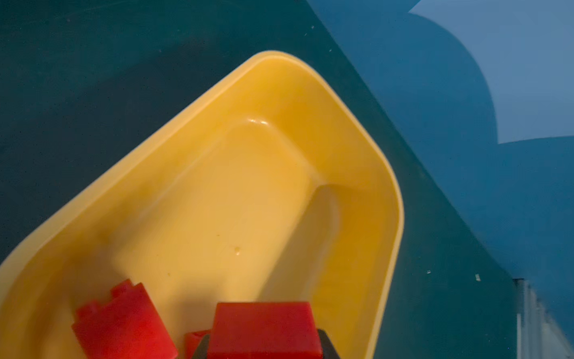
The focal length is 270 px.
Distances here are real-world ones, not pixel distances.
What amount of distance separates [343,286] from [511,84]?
1.058 ft

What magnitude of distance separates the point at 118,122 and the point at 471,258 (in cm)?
47.2

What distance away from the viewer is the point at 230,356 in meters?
0.074

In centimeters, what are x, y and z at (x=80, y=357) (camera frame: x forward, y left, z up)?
(12.0, 9.9, -8.0)

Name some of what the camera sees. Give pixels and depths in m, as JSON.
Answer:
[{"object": "red brick", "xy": [264, 333], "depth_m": 0.082}]

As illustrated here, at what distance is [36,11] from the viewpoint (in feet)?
0.541

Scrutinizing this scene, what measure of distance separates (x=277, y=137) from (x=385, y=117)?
0.735 ft

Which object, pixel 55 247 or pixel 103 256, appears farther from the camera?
pixel 103 256

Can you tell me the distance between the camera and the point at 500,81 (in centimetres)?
35.5

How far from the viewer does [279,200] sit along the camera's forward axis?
22.8 centimetres

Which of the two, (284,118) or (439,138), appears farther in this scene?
(439,138)

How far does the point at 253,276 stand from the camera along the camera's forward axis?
0.194 m

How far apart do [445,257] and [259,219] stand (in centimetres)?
28.4

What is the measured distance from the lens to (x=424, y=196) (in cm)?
38.8

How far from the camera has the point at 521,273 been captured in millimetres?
482

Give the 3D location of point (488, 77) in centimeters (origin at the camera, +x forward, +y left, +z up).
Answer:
(35.8, -24.6, 11.8)

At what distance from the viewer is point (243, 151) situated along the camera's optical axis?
8.67 inches
